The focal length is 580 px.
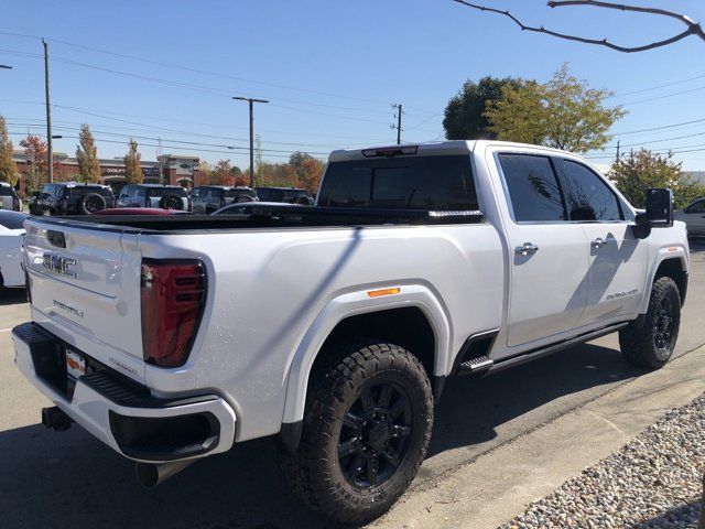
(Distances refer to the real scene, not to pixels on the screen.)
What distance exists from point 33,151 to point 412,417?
230 ft

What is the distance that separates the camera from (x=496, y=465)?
3562 mm

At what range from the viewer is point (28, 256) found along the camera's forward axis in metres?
3.35

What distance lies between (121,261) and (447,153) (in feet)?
7.67

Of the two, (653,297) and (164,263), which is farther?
(653,297)

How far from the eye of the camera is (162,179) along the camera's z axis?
3007 inches

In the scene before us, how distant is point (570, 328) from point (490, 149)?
1.48 m

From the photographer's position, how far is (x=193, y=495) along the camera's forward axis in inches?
126

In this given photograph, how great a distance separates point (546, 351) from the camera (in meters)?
4.02

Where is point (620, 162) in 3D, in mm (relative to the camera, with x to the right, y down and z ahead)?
(12720, -4832, 27391)

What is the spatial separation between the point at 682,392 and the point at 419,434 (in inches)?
118

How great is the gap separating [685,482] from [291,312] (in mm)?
2556

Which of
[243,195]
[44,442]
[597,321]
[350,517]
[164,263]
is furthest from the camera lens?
[243,195]

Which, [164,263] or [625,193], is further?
[625,193]

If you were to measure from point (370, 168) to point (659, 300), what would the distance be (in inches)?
115

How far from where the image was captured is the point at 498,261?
3.43 meters

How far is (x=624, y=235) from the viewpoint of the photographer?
466cm

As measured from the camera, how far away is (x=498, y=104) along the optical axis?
3209 centimetres

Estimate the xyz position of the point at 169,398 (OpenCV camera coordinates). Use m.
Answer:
(-0.70, 0.51, 2.21)

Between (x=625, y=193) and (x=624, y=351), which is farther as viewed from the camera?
(x=625, y=193)

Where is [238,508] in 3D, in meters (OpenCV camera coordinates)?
(-0.60, 1.29, 3.06)

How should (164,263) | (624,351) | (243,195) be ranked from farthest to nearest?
1. (243,195)
2. (624,351)
3. (164,263)

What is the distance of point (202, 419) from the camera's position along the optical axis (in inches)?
91.7
